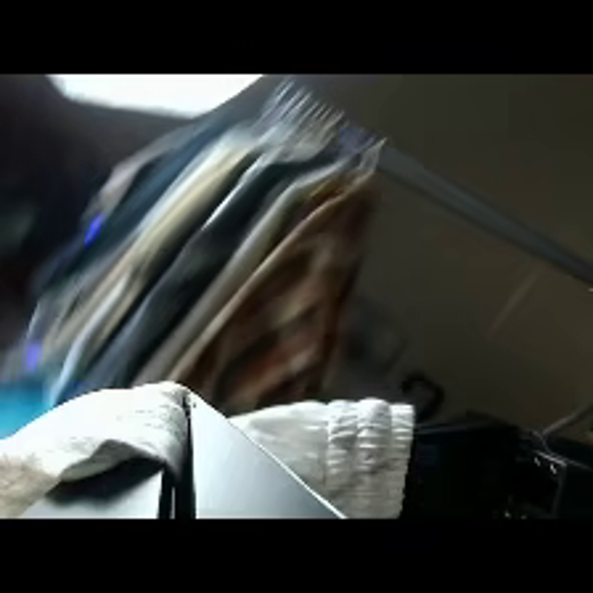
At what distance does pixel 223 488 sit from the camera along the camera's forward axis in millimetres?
109

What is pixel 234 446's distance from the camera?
0.13 metres

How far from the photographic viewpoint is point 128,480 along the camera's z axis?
0.11m

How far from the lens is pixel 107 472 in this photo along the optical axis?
0.11 metres

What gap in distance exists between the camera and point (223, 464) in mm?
119

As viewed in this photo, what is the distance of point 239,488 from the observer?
109mm

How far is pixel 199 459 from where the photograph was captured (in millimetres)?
122
